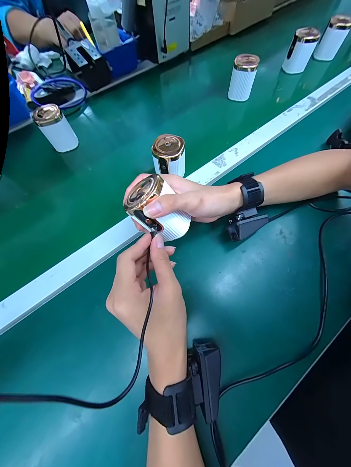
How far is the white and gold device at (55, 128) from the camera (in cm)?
38.5
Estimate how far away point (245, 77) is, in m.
0.402
